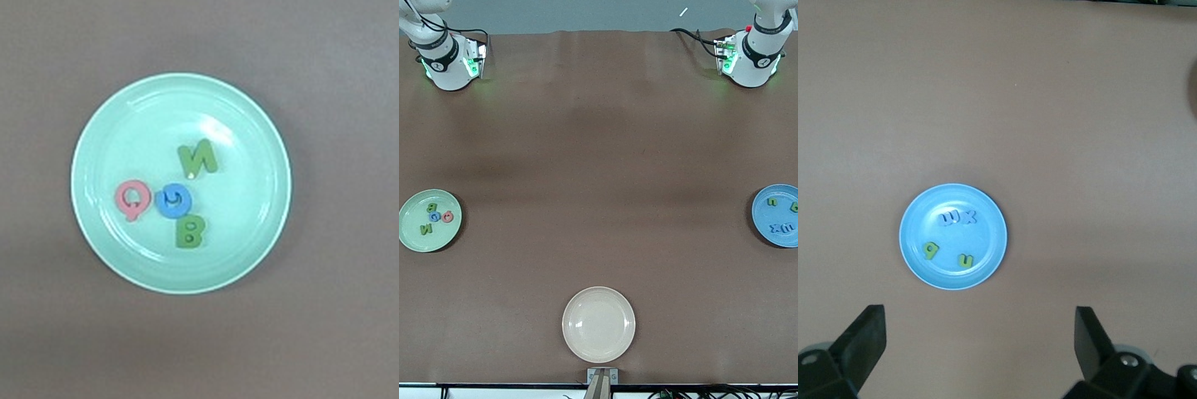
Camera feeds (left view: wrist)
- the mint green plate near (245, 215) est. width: 20.0 centimeters
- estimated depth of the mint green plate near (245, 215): 61.5 centimeters
